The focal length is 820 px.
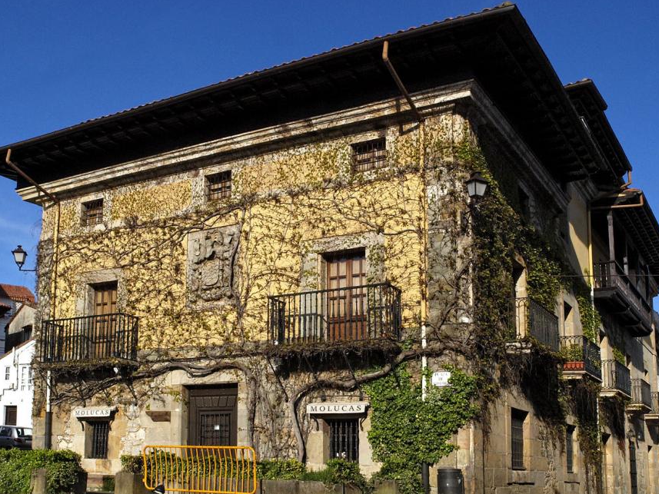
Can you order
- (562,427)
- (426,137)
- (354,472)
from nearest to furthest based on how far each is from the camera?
(354,472)
(426,137)
(562,427)

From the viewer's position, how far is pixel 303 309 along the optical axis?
55.6 ft

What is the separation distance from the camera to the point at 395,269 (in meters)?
16.3

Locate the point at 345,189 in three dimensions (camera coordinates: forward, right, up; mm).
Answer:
(17289, 341, 1212)

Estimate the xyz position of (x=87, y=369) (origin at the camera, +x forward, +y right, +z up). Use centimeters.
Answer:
(1983, -579, -294)

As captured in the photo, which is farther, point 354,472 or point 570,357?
point 570,357

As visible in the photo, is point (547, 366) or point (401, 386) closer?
point (401, 386)

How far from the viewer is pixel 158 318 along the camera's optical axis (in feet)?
63.0

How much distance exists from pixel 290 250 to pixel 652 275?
66.9ft

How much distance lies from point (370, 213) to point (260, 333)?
355 cm

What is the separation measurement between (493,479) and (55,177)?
1364cm

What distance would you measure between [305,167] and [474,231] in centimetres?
411

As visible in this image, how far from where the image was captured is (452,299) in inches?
616

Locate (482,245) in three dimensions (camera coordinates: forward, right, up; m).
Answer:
(16.27, 3.04, 0.03)

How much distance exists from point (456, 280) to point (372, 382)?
8.39 ft

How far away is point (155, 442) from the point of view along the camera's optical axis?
1845 cm

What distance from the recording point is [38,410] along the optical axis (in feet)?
67.8

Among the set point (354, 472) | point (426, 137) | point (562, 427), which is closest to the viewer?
point (354, 472)

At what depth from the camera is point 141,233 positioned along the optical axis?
20.0 metres

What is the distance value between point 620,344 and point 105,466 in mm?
17620

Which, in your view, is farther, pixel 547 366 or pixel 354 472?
pixel 547 366

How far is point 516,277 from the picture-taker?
18.4 meters

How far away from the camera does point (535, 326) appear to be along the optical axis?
17.6m
